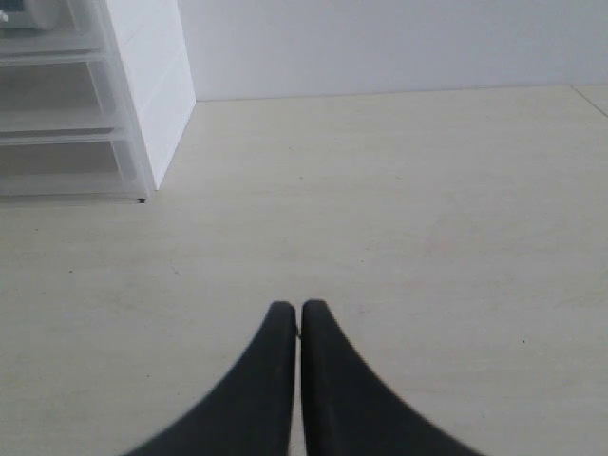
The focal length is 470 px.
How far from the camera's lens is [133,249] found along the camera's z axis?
1.354ft

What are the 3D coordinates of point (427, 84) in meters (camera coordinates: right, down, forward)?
(0.181, -0.180, 0.680)

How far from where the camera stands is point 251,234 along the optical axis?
42.4 cm

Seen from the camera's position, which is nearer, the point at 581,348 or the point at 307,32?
the point at 581,348

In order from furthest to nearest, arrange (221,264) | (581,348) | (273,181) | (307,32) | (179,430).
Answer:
(307,32) → (273,181) → (221,264) → (581,348) → (179,430)

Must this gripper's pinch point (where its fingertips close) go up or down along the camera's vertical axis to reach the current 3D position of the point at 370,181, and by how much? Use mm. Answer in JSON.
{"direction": "up", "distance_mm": 60}

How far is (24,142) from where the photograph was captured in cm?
43.7

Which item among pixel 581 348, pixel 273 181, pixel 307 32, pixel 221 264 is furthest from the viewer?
pixel 307 32

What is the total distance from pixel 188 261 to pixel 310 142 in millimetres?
241

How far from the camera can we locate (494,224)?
42.3 centimetres

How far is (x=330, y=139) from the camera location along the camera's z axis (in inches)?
22.60

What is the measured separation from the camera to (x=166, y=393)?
294 mm

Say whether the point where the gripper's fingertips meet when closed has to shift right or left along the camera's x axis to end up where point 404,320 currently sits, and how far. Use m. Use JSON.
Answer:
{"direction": "right", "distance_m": 0.073}

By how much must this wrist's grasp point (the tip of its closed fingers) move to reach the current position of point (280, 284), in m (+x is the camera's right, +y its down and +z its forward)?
(-0.017, 0.028, 0.249)

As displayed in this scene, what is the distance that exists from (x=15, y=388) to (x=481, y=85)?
653 mm

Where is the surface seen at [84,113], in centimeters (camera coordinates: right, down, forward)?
(-20.0, -8.7, 43.1)

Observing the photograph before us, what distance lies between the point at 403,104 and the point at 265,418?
62.8cm

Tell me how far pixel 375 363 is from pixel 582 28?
580mm

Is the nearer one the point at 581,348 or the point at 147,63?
the point at 581,348

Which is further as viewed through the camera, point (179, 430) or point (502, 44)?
point (502, 44)

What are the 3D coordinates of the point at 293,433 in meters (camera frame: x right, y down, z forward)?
(-0.002, 0.050, 0.105)

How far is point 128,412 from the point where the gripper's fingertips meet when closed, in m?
0.215

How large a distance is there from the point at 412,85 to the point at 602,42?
0.260m

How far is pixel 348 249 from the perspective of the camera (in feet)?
1.318

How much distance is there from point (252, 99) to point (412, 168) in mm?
288

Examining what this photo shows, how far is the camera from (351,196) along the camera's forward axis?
46.9cm

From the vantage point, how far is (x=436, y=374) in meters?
0.298
